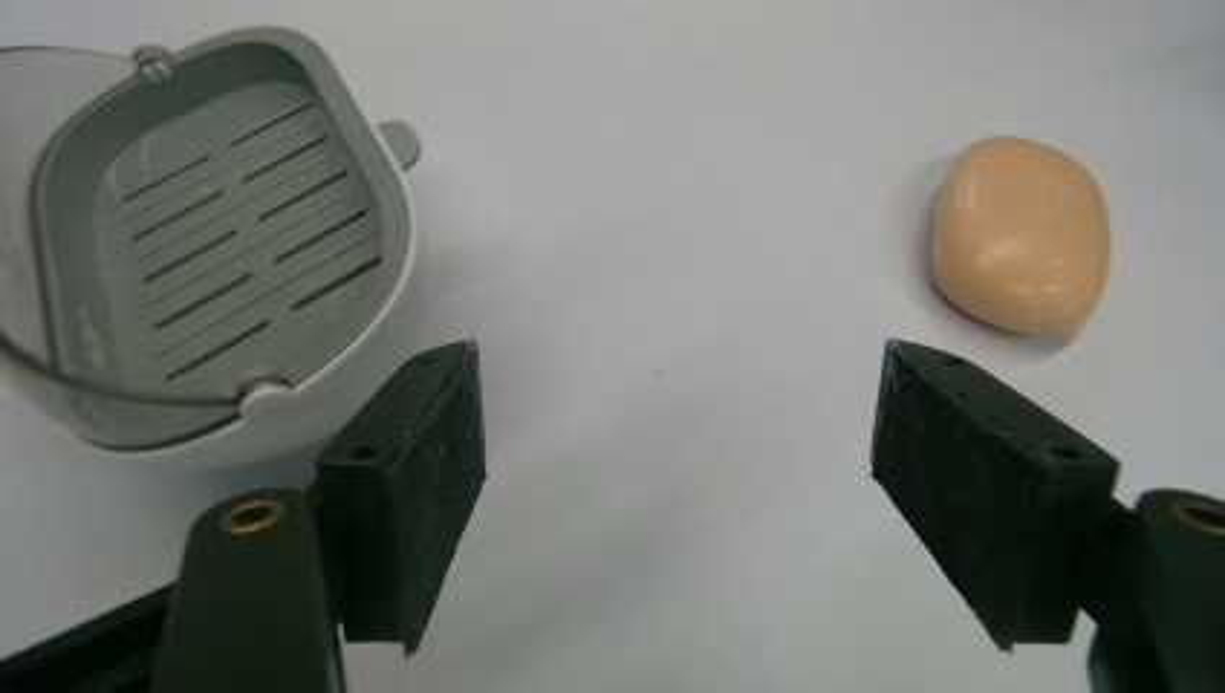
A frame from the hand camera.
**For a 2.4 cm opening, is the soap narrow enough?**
No

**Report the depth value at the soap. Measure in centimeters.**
The soap sits about 20.4 cm away.

